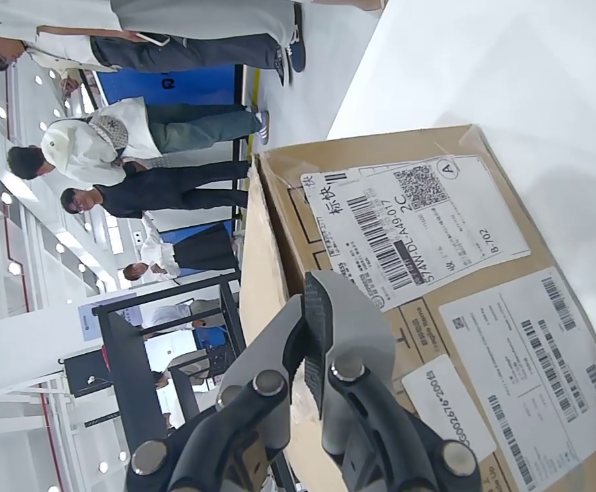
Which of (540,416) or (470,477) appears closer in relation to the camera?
(470,477)

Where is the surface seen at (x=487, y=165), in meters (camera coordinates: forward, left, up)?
(0.216, -0.131, 0.055)

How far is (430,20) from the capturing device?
0.25 meters

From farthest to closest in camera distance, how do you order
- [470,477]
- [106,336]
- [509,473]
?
[106,336], [509,473], [470,477]

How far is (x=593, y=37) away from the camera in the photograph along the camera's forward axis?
151 mm

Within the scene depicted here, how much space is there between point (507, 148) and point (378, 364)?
0.660 ft

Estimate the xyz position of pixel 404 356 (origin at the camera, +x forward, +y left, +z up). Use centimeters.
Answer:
(15.3, -5.3, -5.7)

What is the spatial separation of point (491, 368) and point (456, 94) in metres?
0.20

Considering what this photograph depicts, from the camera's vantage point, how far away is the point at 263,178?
185 millimetres

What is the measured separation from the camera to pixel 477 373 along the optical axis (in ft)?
0.51

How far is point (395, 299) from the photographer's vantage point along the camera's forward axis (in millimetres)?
164

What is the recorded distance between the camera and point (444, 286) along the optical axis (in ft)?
0.56

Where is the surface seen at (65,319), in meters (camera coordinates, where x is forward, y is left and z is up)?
(3.334, 2.416, -0.778)

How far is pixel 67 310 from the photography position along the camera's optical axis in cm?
336.5

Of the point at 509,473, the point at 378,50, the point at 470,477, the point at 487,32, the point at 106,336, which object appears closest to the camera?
the point at 470,477

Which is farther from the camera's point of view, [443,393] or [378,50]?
[378,50]

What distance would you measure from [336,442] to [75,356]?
405.9cm

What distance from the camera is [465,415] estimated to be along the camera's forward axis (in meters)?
0.15

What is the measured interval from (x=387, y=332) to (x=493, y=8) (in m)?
0.23

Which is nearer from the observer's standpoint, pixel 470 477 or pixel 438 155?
pixel 470 477

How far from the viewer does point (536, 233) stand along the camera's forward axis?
0.20 m

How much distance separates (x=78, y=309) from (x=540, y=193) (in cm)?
409.9

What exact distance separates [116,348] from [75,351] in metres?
3.17
